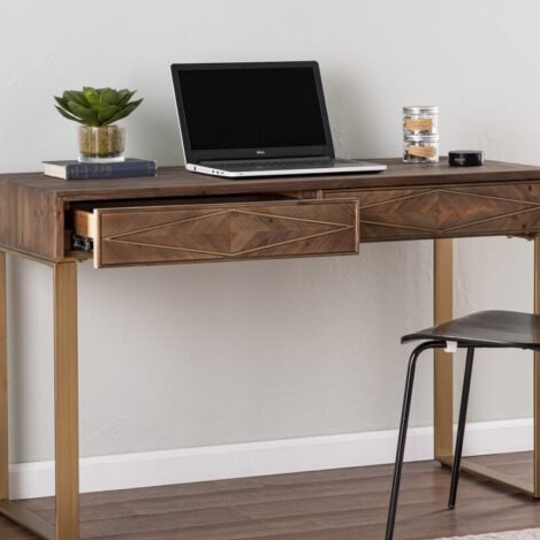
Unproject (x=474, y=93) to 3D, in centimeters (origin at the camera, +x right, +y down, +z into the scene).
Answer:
(49, -42, 578)

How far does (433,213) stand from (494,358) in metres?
1.11

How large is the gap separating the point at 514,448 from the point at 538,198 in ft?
3.49

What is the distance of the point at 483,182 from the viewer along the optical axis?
500 centimetres

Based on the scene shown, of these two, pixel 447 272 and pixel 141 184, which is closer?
pixel 141 184

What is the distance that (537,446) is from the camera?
524 cm

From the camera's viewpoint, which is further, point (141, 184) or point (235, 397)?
point (235, 397)

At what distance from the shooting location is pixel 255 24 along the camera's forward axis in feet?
17.8

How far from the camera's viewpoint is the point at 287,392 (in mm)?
5629

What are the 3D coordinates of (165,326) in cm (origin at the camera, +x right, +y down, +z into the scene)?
(-24, 13, 541)

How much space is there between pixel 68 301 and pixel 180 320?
2.96 ft

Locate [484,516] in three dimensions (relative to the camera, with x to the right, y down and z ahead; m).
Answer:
(0.45, 0.51, 5.01)

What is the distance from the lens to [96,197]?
14.7ft

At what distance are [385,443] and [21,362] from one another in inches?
39.3

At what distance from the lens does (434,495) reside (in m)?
5.28

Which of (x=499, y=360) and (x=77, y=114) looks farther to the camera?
(x=499, y=360)

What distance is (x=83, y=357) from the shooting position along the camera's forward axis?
5325mm

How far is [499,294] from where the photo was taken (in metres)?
5.94

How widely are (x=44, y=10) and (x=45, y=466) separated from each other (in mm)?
996

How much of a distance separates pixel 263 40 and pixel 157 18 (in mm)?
278

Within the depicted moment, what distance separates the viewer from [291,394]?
564 centimetres
